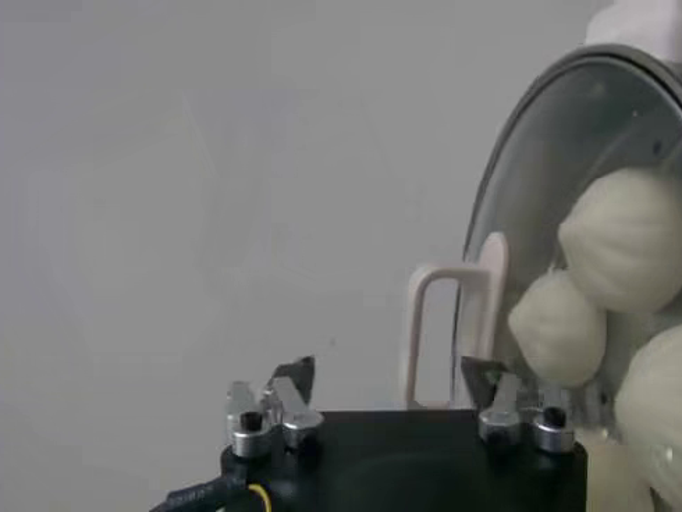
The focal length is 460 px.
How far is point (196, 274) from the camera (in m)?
0.514
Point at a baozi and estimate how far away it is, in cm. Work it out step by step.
Pixel: (628, 231)
Opposite edges: (623, 311), (631, 169)
Apparent size = sqrt((631 - 623)^2 + (311 - 169)^2) = 142 px
Actual size: about 7.5 cm
Distance from the camera = focal length * actual size / apparent size = 460 * 7.5 / 142 = 24.3 cm
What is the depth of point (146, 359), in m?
0.525
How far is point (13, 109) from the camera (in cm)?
48.3
